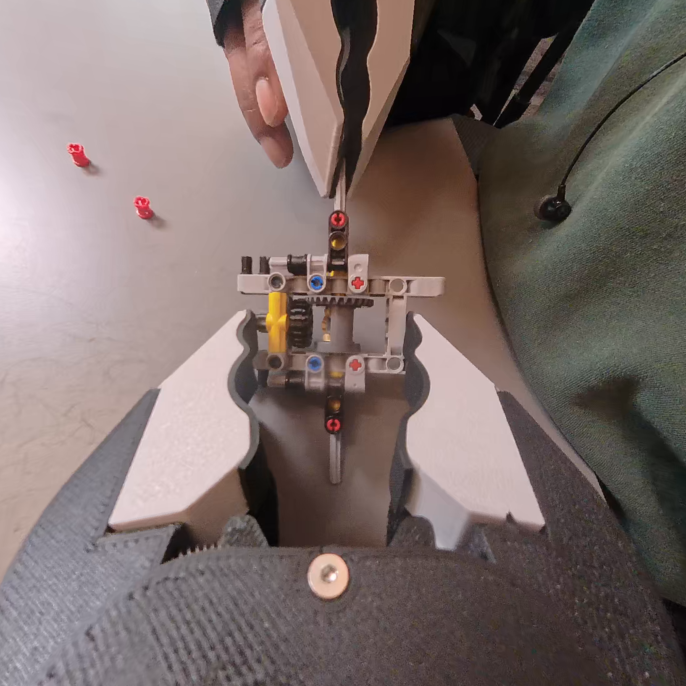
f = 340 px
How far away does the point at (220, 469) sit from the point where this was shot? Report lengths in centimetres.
6.9 cm.
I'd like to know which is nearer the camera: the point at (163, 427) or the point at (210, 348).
The point at (163, 427).
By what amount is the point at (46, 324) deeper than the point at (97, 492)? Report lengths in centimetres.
7.5 cm.
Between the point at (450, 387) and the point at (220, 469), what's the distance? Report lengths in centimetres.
6.2 cm.
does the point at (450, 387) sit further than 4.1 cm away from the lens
Yes.
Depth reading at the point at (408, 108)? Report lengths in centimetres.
26.2 cm.
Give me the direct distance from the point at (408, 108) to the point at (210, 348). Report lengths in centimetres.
25.6 cm.
